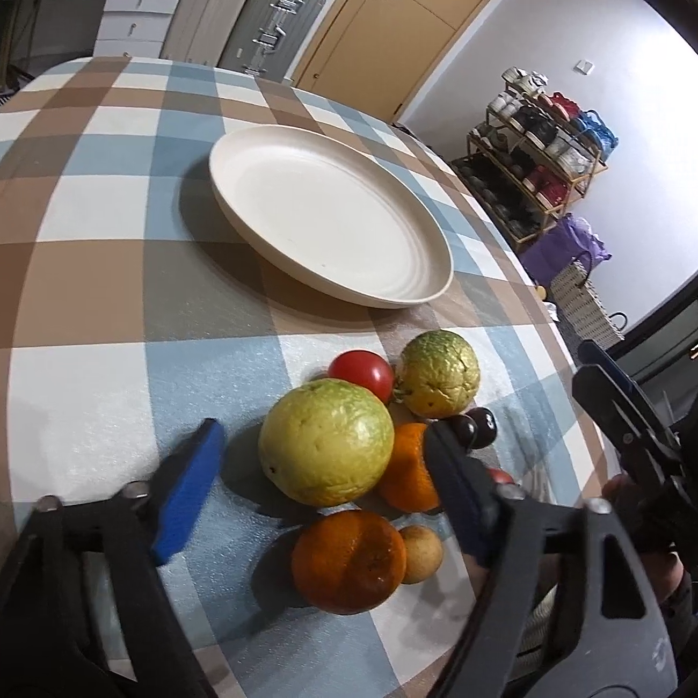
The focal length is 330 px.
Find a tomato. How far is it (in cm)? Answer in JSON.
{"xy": [359, 366], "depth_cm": 16.5}
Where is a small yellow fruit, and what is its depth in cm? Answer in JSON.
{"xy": [425, 553], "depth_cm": 12.4}
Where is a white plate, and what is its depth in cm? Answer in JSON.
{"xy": [326, 214], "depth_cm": 26.8}
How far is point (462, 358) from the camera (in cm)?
17.4
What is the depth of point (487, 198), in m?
1.617
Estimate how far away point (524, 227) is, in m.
1.516
